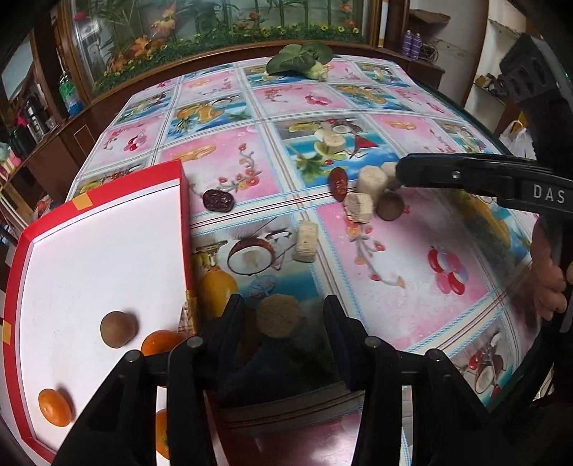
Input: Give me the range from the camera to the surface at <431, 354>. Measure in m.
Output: 0.061
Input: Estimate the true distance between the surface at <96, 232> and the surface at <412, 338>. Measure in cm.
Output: 27.7
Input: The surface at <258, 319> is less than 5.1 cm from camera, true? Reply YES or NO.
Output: NO
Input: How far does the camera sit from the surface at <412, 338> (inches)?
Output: 4.6
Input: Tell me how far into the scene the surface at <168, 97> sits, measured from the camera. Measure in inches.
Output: 13.7
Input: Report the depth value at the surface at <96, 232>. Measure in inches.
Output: 6.2
